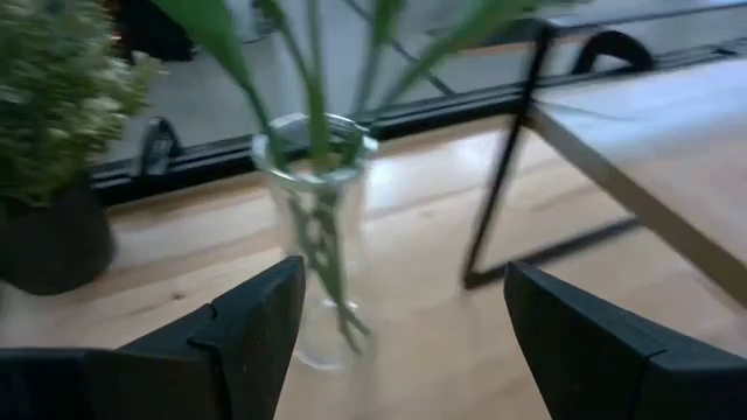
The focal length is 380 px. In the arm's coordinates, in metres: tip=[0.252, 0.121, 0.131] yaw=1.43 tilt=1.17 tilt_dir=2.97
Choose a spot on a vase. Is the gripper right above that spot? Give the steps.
Vase: at (318, 202)
Going straight down, the gripper lands: below the picture
Gap right in the picture ~ -0.033 m
Gap up in the picture ~ 0.045 m
Picture right, in the arm's axes = (cos(yaw), sin(yaw)) = (cos(1.43), sin(1.43)) = (0.140, 0.990)
Picture up, in the arm's axes = (-sin(yaw), cos(yaw)) = (-0.990, 0.140)
Move = gap right * picture right + gap up * picture up = -0.033 * (0.140, 0.990) + 0.045 * (-0.990, 0.140) = (-0.049, -0.026) m
Goal = tip + move = (0.252, 0.121) + (-0.049, -0.026) = (0.203, 0.095) m
Length of the move = sqrt((-0.049)**2 + (-0.026)**2) = 0.055 m
Lined up (within 0.02 m)? 0.055 >= 0.02, so no
